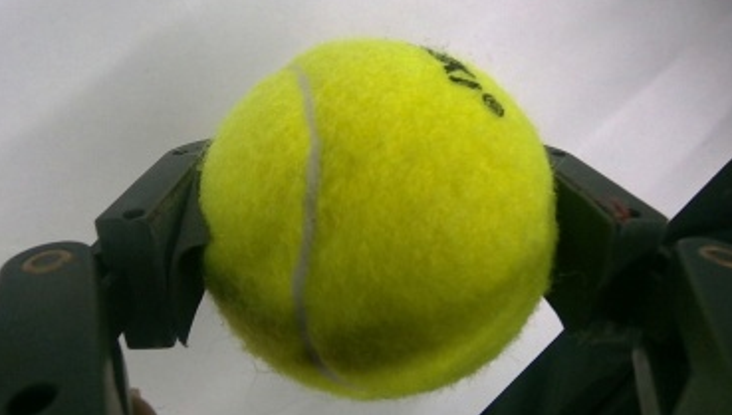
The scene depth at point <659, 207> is 224mm.
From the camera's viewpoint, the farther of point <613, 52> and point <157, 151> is point <613, 52>.
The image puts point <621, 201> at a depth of 65mm.
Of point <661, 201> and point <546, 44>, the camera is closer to point <546, 44>.
